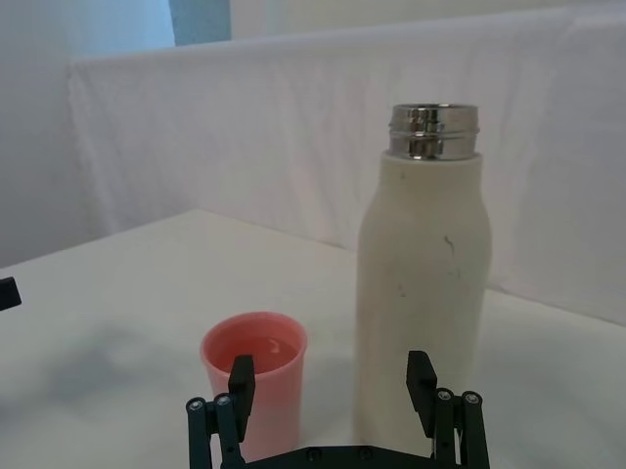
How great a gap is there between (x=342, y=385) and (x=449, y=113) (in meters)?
0.243

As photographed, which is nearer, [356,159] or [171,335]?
[171,335]

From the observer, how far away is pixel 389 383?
0.690 ft

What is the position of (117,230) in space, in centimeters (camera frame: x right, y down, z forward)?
(-52.4, -2.8, 101.3)

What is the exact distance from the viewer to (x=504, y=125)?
397 millimetres

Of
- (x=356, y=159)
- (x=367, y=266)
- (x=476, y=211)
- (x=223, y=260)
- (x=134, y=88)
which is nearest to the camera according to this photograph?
(x=476, y=211)

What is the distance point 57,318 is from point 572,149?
575 mm

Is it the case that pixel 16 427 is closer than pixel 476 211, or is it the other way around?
pixel 476 211

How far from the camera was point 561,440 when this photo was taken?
0.272 meters

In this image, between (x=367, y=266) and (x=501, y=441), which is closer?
(x=367, y=266)

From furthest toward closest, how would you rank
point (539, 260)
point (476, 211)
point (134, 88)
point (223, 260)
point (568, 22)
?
point (134, 88)
point (223, 260)
point (539, 260)
point (568, 22)
point (476, 211)

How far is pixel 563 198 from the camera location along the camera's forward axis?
0.387 m

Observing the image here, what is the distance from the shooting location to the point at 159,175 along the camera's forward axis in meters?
0.820

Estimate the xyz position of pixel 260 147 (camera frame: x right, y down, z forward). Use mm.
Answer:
(-89, -151, 618)

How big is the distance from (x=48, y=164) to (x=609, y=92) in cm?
102.5

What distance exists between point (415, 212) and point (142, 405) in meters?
0.271

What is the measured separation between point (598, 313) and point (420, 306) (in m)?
0.338

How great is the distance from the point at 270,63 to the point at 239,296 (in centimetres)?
33.3

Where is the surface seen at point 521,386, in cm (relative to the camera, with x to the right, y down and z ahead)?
(17.4, 12.3, 32.2)

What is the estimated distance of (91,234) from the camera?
39.04 inches

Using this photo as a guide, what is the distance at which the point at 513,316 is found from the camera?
16.59 inches

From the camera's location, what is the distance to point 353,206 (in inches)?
21.72

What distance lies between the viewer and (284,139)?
0.583m
